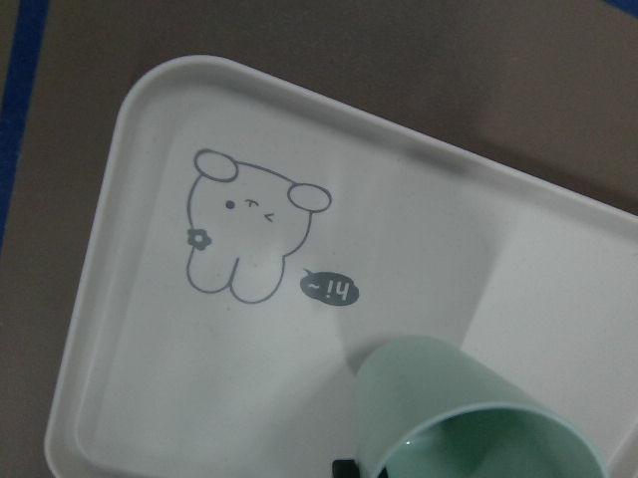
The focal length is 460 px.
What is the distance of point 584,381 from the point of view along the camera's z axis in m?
0.25

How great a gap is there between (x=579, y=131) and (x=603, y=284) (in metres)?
0.08

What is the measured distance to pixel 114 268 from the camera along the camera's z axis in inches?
7.98

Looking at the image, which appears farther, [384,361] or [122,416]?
[122,416]

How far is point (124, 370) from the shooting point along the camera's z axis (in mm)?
220

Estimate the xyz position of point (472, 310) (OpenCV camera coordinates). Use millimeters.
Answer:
(75, 36, 227)

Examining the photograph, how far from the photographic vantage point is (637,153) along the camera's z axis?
211 mm

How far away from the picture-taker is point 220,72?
0.591ft

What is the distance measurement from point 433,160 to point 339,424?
144 mm

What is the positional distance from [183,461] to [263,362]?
0.07m

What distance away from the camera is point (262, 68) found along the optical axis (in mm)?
185

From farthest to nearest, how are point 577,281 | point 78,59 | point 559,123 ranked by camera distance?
point 577,281 > point 559,123 > point 78,59

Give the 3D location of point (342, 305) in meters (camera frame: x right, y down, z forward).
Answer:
(0.011, 0.032, 0.219)

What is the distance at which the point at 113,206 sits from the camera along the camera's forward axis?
192mm

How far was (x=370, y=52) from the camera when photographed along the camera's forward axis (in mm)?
187

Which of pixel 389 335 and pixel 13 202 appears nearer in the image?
pixel 13 202

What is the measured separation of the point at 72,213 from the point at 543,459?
0.689ft
